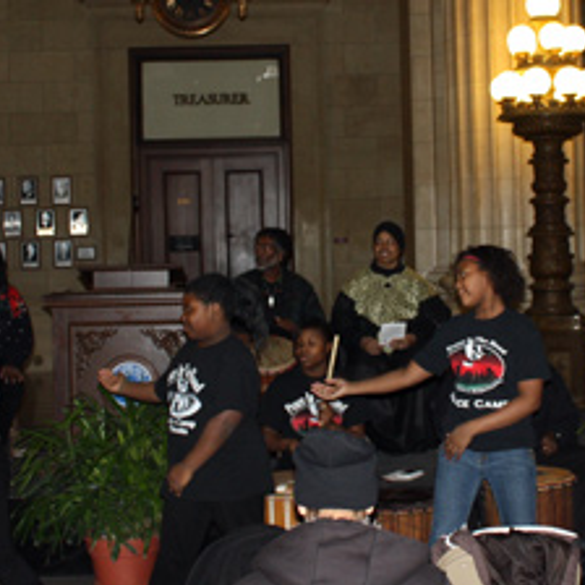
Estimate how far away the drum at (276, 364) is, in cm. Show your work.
Endpoints: (267, 337), (267, 386)
True size ≈ 33.2 cm
Size in pixels = 386 - 337 = 49 px
Focal length ≈ 1190 px
Depth = focal length · true size / size in pixels = 1190 · 33.2 / 49 = 806.3 cm
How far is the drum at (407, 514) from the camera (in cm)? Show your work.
Endpoints: (376, 514), (432, 514)
True size ≈ 26.0 cm
Size in pixels = 432 - 376 = 56 px
Depth = focal length · true size / size in pixels = 1190 · 26.0 / 56 = 552.5 cm
